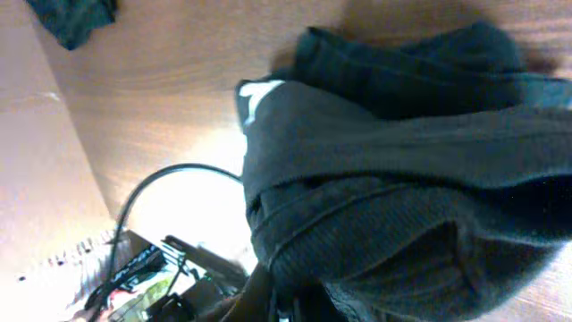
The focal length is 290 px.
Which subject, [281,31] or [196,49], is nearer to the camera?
[281,31]

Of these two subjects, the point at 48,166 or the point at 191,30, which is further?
the point at 48,166

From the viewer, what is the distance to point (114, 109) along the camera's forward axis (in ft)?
1.94

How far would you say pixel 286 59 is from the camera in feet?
0.96

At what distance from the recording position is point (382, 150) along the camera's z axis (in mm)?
120

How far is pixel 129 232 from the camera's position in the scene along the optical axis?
2.826ft

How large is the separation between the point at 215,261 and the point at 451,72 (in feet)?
1.62

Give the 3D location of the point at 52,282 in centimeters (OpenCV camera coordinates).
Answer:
(-67.0, 35.4, 83.2)

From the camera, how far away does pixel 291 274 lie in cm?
7.5

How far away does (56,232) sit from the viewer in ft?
2.69

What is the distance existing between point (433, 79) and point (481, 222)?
0.392ft

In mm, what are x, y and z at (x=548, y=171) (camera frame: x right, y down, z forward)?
(100, 4, 109)

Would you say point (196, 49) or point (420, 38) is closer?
point (420, 38)

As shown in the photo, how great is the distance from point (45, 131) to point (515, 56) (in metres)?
0.97

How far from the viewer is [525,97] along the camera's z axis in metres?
0.18

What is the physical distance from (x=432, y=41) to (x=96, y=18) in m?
0.49

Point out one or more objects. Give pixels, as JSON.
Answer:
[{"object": "cloth", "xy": [393, 180]}]

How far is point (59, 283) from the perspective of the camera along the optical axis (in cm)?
84.5
